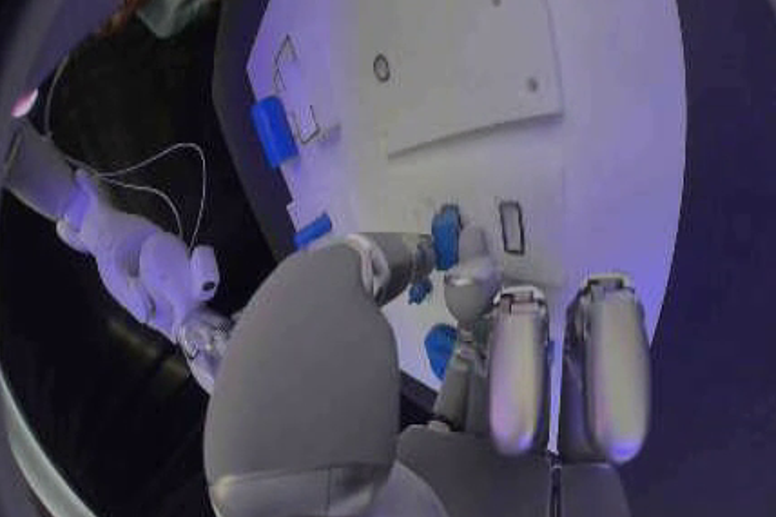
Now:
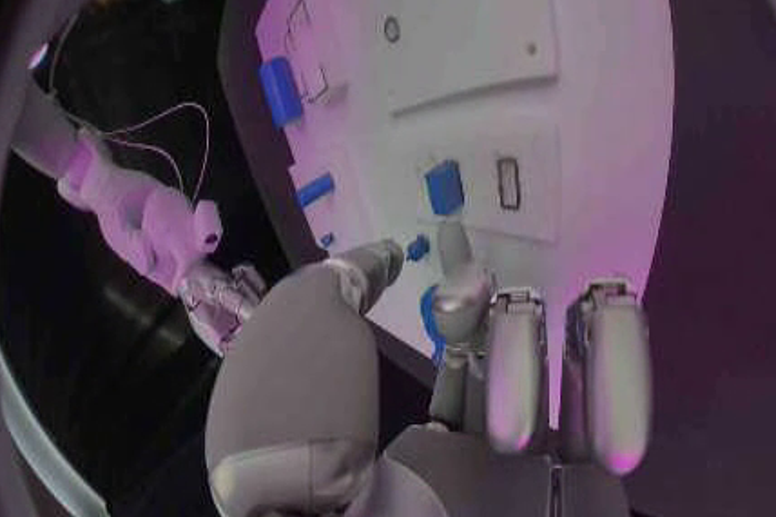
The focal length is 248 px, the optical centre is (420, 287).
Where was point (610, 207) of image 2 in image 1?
[619, 246]
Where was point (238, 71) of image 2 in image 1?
[232, 109]
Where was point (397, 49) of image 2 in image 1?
[389, 88]
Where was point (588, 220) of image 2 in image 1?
[596, 260]
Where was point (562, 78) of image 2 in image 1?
[567, 115]
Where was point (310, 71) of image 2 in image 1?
[301, 111]
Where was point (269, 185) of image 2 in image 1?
[268, 222]
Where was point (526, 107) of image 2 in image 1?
[529, 146]
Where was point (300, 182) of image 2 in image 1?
[299, 223]
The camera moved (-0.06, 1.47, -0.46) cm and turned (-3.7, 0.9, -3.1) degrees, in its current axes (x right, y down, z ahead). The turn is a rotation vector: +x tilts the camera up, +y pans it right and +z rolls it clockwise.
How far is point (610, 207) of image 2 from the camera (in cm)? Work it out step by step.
In image 1: (619, 246)
Lens distortion: too large to triangulate
Estimated depth: about 9.5 cm
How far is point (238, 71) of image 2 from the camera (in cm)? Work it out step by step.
In image 1: (232, 109)
Lens distortion: too large to triangulate
Estimated depth: about 29.1 cm
